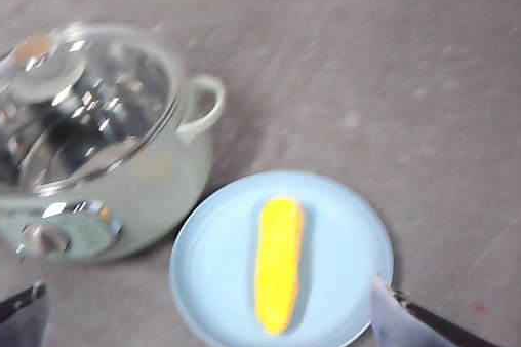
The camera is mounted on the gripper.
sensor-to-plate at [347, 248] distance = 43 cm
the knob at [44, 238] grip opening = 4 cm
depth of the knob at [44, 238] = 41 cm
